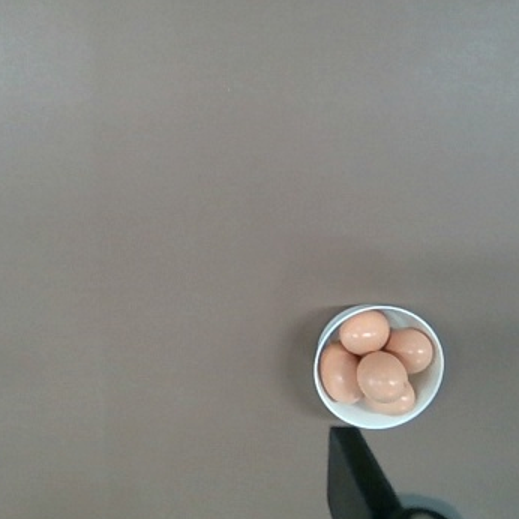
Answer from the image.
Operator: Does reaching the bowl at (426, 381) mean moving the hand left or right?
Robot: right
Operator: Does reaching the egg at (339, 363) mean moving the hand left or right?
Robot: right
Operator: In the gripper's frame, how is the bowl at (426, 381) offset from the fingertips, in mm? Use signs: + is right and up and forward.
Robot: 221, -124, 353
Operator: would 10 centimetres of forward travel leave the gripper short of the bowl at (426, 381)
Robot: Yes.
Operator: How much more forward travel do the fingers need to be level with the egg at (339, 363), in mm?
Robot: 351
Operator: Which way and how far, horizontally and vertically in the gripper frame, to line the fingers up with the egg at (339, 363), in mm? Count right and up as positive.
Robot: 139, -105
